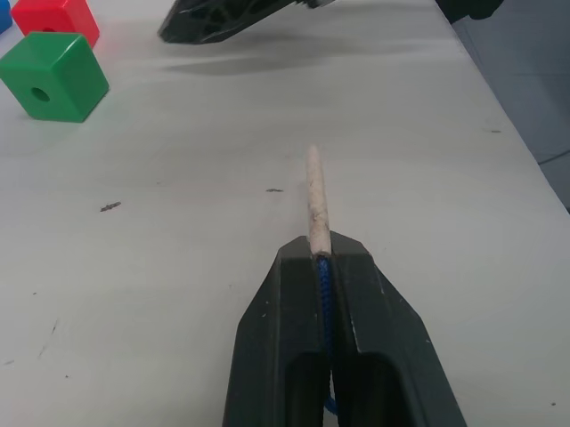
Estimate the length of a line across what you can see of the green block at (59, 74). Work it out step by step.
Real span ≈ 4.1 cm
Edge pixels: (21, 103), (91, 50)
Apparent span = √((91 - 21)² + (103 - 50)²) = 88 px
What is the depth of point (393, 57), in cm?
19.1
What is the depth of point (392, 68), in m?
0.185
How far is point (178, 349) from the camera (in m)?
0.099
